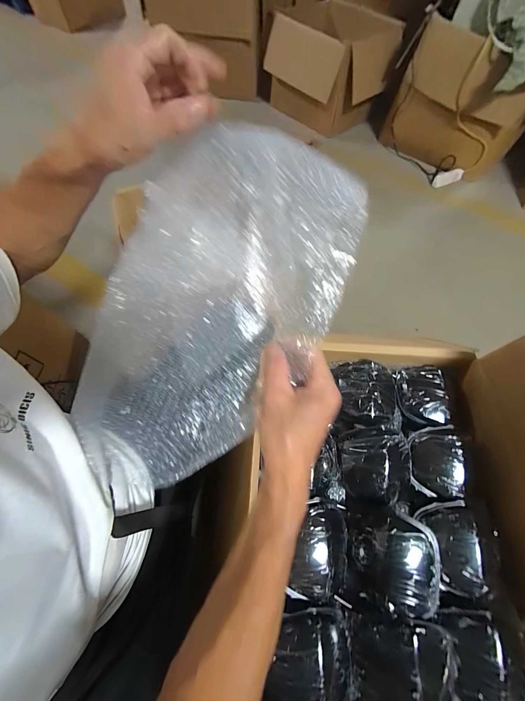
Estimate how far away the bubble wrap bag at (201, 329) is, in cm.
29.8
